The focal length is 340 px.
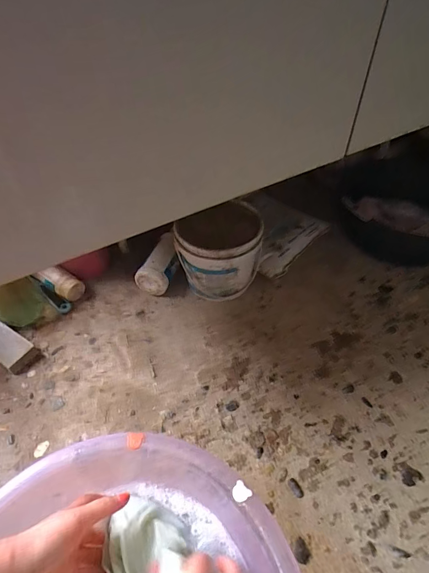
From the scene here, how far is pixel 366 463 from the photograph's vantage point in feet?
1.617

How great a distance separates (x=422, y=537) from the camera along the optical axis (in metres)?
0.429

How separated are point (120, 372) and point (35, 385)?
14.1 cm

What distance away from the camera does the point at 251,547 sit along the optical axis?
14.59 inches

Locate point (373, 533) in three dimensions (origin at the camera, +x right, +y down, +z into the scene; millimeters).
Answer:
(202, 313, 434)

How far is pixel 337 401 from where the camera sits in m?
0.556

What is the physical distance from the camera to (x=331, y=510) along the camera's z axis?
454 mm

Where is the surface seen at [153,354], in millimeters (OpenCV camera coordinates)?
(-111, 123, 620)

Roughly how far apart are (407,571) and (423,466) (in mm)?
133

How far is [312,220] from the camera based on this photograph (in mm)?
790

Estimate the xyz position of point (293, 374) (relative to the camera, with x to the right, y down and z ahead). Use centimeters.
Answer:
(13.6, 15.1, 58.8)

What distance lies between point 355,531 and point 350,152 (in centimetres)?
46.0

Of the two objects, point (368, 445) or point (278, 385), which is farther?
point (278, 385)

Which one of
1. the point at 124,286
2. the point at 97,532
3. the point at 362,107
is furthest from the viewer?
the point at 124,286

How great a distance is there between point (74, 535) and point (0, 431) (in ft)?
0.946

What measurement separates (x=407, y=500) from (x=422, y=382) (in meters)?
0.191

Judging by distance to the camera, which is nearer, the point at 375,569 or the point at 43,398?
the point at 375,569

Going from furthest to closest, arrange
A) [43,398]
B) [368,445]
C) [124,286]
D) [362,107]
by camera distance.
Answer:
1. [124,286]
2. [43,398]
3. [368,445]
4. [362,107]

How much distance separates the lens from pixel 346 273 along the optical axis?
74.3 centimetres

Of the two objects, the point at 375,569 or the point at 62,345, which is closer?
the point at 375,569

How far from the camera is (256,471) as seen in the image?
19.27 inches

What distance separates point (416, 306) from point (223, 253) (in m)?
0.412

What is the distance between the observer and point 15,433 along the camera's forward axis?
52.5cm
